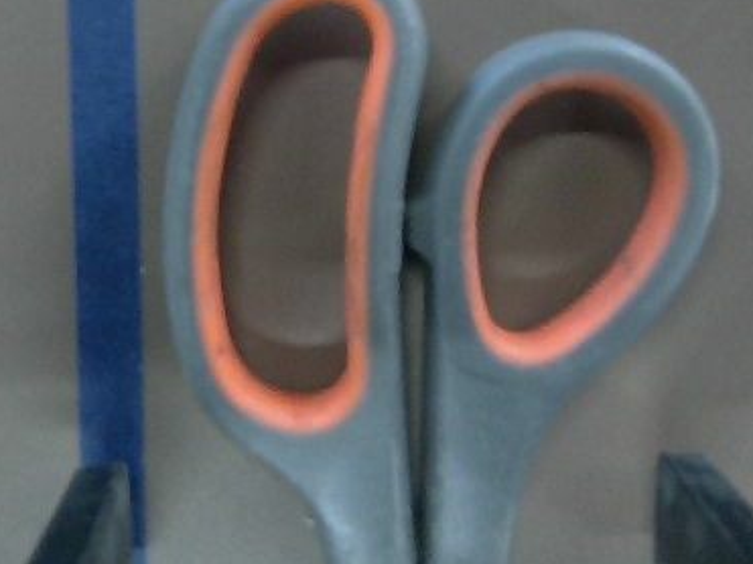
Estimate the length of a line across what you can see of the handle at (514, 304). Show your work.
Real span ≈ 7.0 cm
Edges: (425, 482), (642, 50)
Span in the image = √((642 - 425)² + (482 - 50)²) = 483 px
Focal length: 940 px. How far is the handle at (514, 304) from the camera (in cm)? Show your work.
Distance from the camera = focal length × real span / span in the image = 940 × 7.0 / 483 = 13.6 cm
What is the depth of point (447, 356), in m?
0.136
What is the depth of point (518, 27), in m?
0.142
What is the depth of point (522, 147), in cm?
14.3
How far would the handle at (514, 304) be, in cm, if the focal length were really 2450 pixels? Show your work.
Distance from the camera = focal length × real span / span in the image = 2450 × 7.0 / 483 = 35.5 cm
